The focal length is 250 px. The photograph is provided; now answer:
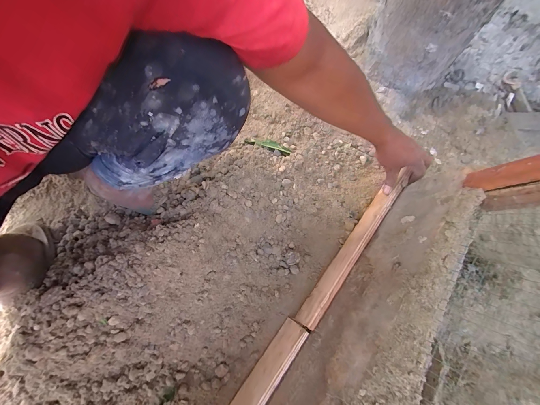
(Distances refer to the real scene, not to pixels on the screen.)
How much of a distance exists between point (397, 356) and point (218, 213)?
357mm

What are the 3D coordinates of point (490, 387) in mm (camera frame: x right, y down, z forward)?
(308, 258, 351)

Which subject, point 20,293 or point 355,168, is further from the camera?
point 355,168

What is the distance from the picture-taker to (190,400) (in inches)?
18.07

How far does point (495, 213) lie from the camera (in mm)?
616

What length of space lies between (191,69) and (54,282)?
502mm

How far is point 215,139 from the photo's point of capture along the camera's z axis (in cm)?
25.1

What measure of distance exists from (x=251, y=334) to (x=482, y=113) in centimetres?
85.2

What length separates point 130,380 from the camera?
0.430m

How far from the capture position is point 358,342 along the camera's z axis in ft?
1.117

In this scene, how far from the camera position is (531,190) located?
33.0 cm

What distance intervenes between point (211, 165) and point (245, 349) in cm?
40.4

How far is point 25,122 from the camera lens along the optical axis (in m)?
0.189

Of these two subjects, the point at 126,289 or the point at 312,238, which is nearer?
the point at 126,289

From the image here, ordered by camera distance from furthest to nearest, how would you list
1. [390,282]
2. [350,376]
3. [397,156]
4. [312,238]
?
[312,238], [397,156], [390,282], [350,376]

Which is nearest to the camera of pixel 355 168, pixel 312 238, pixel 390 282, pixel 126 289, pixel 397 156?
pixel 390 282

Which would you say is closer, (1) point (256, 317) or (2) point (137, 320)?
(2) point (137, 320)

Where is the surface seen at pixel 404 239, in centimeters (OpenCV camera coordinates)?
(22.1, 6.2, 41.2)

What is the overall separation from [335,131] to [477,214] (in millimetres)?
395

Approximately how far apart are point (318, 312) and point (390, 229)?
0.664ft

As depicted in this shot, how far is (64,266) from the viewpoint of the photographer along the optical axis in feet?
1.580

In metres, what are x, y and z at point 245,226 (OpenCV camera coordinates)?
(-0.051, 0.050, 0.525)

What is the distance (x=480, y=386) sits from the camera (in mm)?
353
